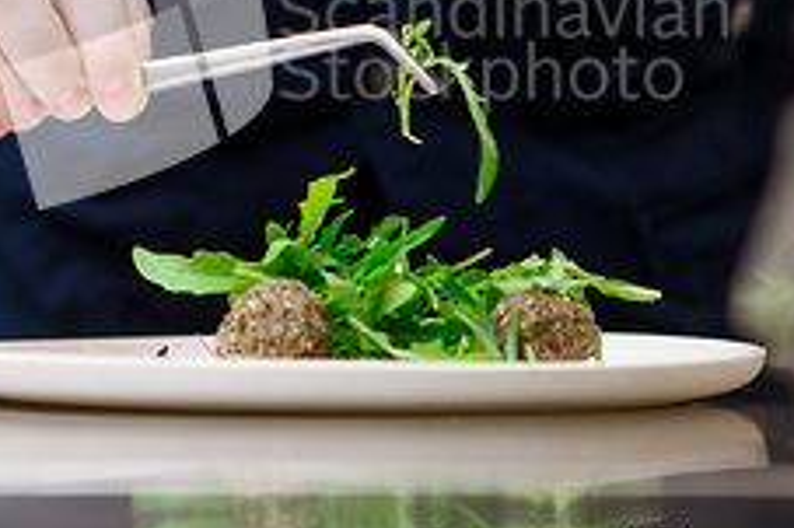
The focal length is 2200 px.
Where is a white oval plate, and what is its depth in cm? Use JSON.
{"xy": [337, 382], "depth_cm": 74.2}
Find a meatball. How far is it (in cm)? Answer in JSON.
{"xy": [274, 323], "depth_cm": 86.3}
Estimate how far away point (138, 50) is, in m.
0.867
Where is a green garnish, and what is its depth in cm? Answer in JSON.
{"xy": [386, 284], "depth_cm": 90.1}
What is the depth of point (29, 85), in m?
0.882
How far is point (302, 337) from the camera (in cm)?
86.0
